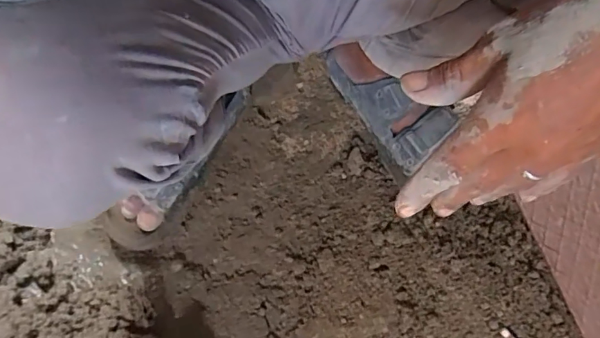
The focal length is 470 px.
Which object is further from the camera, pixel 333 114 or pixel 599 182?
pixel 333 114

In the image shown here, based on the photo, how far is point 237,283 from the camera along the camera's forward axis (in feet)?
1.859

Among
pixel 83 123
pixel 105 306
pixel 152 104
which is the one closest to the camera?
pixel 83 123

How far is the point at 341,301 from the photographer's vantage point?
545 mm

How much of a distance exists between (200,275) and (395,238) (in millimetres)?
235

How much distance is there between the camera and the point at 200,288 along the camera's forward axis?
0.562m

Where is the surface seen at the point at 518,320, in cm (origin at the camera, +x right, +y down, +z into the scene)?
(24.1, 16.6, 50.5)

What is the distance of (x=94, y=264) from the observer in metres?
0.582

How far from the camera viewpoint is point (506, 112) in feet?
0.659

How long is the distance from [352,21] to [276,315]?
335 millimetres

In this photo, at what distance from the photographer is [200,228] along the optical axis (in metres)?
0.594

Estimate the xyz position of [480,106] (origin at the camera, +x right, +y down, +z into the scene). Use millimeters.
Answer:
(85, -29, 213)

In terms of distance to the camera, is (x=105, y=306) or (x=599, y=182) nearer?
(x=599, y=182)

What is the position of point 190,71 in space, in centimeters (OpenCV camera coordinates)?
(-6.6, -6.0, 28.9)

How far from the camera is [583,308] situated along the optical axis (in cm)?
49.5

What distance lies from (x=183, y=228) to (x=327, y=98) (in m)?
0.259

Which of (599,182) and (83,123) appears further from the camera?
(599,182)

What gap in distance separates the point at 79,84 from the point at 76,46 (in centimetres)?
2.0

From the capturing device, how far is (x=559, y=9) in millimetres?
187

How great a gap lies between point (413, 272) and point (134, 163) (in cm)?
38.3

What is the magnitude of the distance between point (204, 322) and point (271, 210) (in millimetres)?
150

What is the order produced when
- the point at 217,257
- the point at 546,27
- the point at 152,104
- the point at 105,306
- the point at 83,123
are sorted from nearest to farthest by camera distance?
the point at 546,27, the point at 83,123, the point at 152,104, the point at 105,306, the point at 217,257

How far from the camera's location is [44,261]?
574 millimetres
